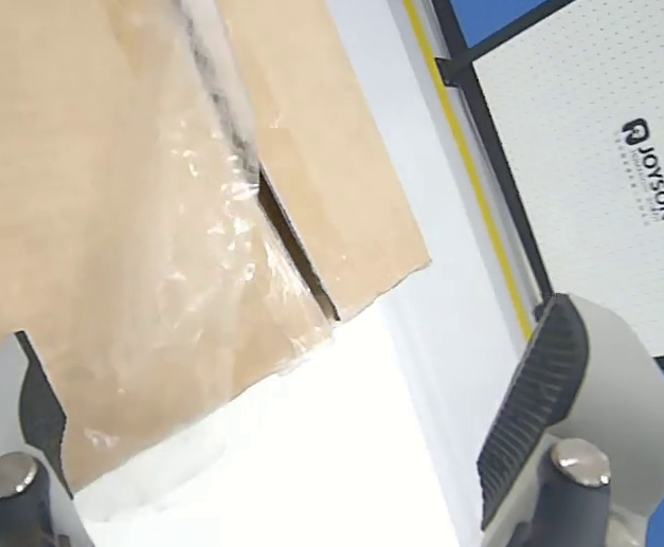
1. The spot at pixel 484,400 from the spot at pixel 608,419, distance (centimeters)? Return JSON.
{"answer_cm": 188.1}
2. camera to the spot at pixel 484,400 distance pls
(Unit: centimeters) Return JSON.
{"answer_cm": 184.1}
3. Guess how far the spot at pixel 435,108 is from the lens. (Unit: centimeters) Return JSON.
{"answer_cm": 218.3}
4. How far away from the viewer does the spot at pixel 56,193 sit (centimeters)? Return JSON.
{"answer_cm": 14.5}
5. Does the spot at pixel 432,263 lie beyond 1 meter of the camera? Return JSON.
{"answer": true}
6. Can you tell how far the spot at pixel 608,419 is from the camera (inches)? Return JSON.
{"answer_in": 3.2}
